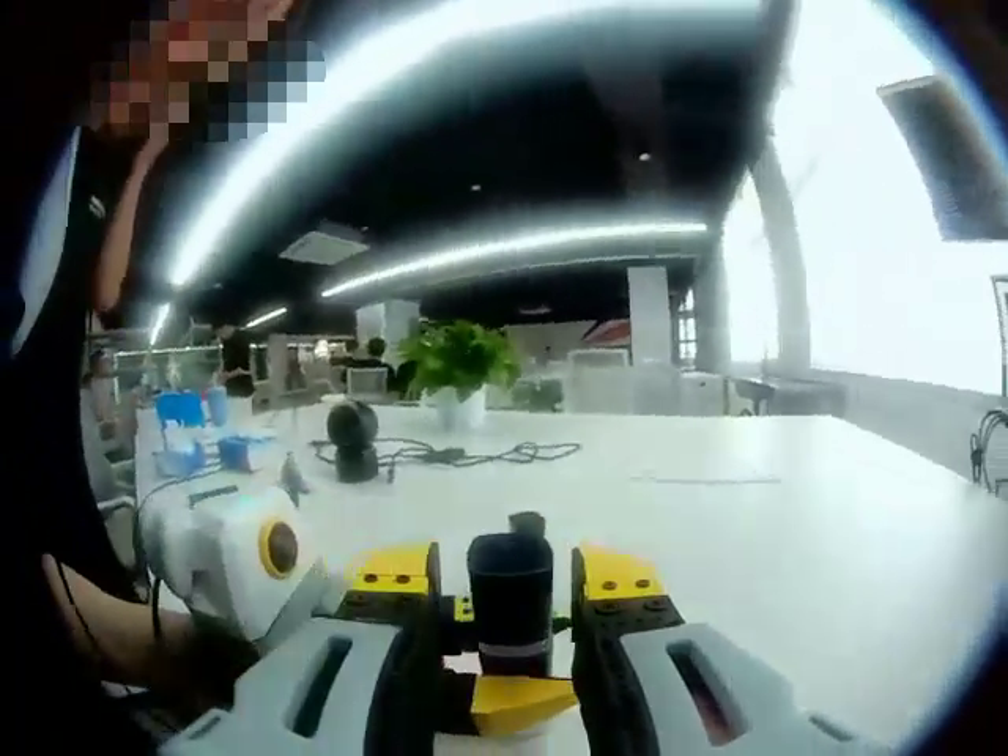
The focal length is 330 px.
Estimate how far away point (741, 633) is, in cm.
15.0
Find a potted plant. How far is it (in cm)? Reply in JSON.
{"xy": [460, 358], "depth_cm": 85.1}
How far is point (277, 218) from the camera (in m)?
2.40
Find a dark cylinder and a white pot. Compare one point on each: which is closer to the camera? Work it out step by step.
Dark cylinder: at (509, 563), depth ≈ 9.1 cm
White pot: at (460, 416), depth ≈ 91.4 cm
Depths: 9.1 < 91.4
Closer: dark cylinder
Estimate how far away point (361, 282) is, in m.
4.12
